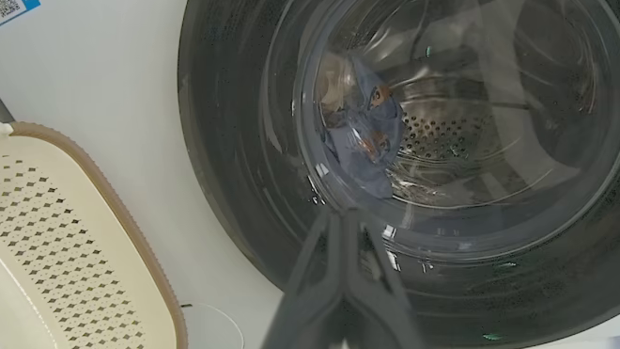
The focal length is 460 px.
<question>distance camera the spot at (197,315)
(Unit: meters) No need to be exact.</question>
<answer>0.57 m</answer>
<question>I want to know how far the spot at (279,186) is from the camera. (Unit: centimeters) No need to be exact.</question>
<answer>41 cm</answer>
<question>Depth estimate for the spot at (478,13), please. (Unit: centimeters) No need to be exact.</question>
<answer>36 cm</answer>
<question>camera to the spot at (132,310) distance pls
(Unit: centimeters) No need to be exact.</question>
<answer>48 cm</answer>
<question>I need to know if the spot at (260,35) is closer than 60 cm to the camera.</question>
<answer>yes</answer>
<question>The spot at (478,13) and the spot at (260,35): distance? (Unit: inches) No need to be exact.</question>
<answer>7 in</answer>
